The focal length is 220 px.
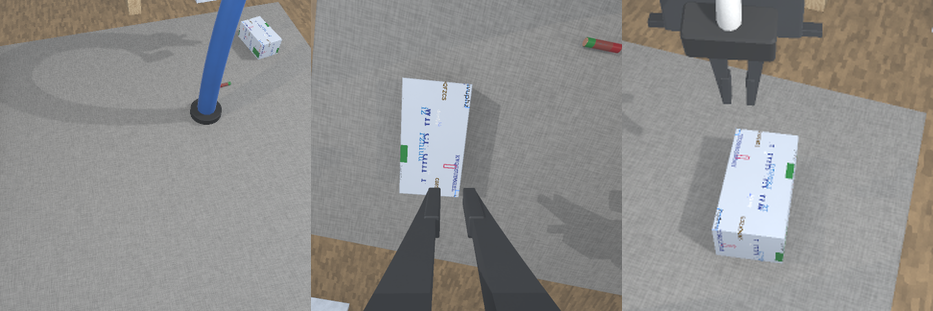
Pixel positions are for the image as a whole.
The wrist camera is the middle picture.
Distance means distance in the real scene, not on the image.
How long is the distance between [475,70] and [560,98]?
4.68 inches

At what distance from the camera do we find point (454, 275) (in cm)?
133.9

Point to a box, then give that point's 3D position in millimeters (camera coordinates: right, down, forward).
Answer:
(433,135), at (-37, -22, 238)

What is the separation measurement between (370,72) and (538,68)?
8.31 inches

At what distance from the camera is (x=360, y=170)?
300 millimetres

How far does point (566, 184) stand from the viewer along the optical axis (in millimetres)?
343

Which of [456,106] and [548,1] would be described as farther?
[548,1]

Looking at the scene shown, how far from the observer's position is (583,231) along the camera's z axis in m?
0.375

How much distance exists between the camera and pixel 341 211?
1.040 ft

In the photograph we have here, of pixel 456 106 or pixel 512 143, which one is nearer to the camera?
pixel 456 106

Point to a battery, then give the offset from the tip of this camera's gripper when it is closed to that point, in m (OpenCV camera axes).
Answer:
(602, 44), offset (0.169, -0.156, 0.144)

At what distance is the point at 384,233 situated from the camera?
0.337 m

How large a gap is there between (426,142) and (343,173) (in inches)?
5.88

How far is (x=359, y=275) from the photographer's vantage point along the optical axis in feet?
4.166

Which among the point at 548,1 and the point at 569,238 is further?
the point at 569,238

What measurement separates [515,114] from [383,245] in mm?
289

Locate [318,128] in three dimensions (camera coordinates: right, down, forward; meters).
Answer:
(-0.197, -0.037, 0.275)

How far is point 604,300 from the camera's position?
1.531 meters

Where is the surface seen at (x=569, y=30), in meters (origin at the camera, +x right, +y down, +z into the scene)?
(0.123, -0.151, 0.274)
